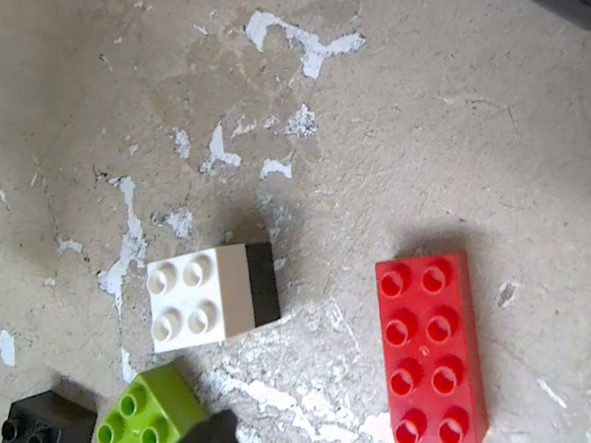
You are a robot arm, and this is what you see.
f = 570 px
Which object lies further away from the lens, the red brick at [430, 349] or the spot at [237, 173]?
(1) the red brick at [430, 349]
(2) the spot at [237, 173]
2
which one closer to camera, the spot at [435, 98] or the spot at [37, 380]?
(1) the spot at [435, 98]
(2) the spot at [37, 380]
1
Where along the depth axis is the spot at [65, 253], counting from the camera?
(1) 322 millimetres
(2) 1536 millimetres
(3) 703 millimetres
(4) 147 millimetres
1
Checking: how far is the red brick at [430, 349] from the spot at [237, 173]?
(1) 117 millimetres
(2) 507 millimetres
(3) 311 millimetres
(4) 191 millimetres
1
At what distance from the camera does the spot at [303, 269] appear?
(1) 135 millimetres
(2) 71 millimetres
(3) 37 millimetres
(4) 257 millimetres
4
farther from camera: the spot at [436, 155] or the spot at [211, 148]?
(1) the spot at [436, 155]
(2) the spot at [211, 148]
2
